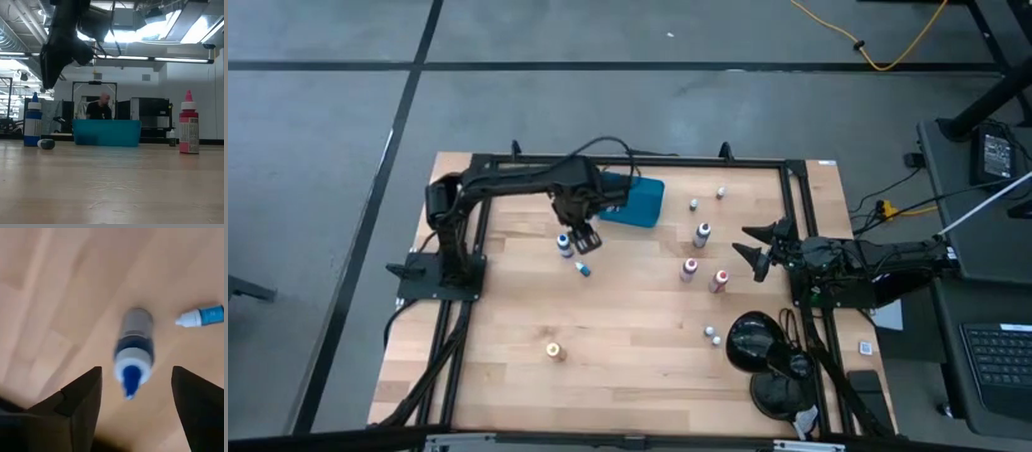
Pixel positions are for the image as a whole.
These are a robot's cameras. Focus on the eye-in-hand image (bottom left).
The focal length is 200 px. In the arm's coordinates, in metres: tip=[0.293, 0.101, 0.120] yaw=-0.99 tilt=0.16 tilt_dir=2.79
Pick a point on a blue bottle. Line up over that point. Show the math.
Blue bottle: pixel (134, 349)
Where the gripper would land: (141, 336)
Gap right in the picture ≈ -0.005 m
Gap up in the picture ≈ -0.004 m
Picture right, in the arm's axes = (cos(yaw), sin(yaw)) = (cos(-0.99), sin(-0.99)) = (0.549, -0.836)
Picture up, in the arm's axes = (-sin(yaw), cos(yaw)) = (0.836, 0.549)
Move = gap right × picture right + gap up × picture up = -0.005 × (0.549, -0.836) + (-0.004) × (0.836, 0.549) = (-0.006, 0.002) m
Goal = tip + move = (0.293, 0.101) + (-0.006, 0.002) = (0.287, 0.103) m
Length of the move = √((-0.006)² + 0.002²) = 0.006 m
Lined up before the move (within 0.02 m)? 0.006 < 0.02, so yes
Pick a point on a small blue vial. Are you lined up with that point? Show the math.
Small blue vial: pixel (203, 316)
Where the gripper would land: (141, 336)
Gap right in the picture ≈ 0.060 m
Gap up in the picture ≈ 0.000 m
Picture right, in the arm's axes = (cos(yaw), sin(yaw)) = (cos(-0.99), sin(-0.99)) = (0.549, -0.836)
Picture up, in the arm's axes = (-sin(yaw), cos(yaw)) = (0.836, 0.549)
Move = gap right × picture right + gap up × picture up = 0.060 × (0.549, -0.836) + 0.000 × (0.836, 0.549) = (0.033, -0.050) m
Goal = tip + move = (0.293, 0.101) + (0.033, -0.050) = (0.326, 0.051) m
Length of the move = √(0.033² + (-0.050)²) = 0.060 m
Lined up (within 0.02 m)? 0.060 ≥ 0.02, so no
